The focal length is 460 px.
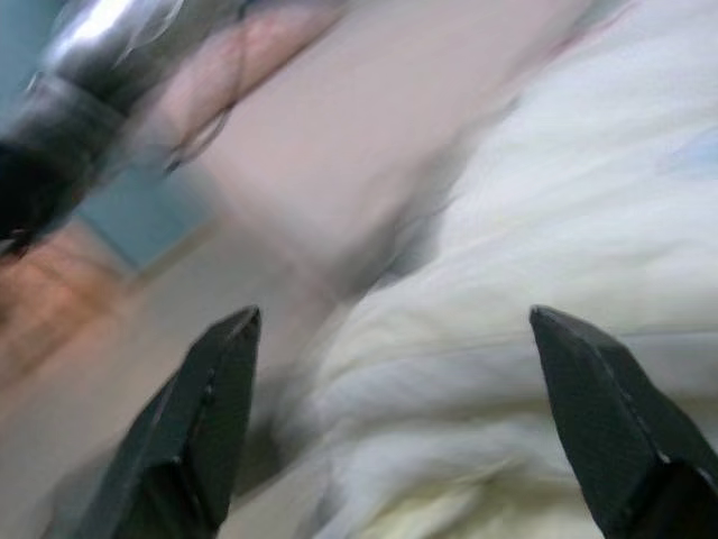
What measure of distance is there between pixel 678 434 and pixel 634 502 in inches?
0.58

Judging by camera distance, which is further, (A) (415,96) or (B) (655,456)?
(A) (415,96)

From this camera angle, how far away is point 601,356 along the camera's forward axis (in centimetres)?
7.8

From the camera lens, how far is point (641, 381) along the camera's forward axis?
0.07m

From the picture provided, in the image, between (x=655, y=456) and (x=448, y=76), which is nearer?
(x=655, y=456)

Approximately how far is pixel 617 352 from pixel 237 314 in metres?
0.08

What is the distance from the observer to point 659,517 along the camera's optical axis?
0.07m

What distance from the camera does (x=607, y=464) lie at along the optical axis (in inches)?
3.27

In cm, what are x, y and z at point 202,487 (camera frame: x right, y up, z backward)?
(-2.5, -3.6, -7.2)

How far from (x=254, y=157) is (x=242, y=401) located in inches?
33.42

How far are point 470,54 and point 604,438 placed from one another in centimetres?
88.2

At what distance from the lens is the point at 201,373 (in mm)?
80

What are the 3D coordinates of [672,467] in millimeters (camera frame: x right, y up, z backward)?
(46, -30, -66)

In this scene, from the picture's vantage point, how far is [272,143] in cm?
88.6

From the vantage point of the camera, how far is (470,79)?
0.80 metres

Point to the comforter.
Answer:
[504, 224]

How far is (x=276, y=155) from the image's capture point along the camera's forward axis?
87.7 cm
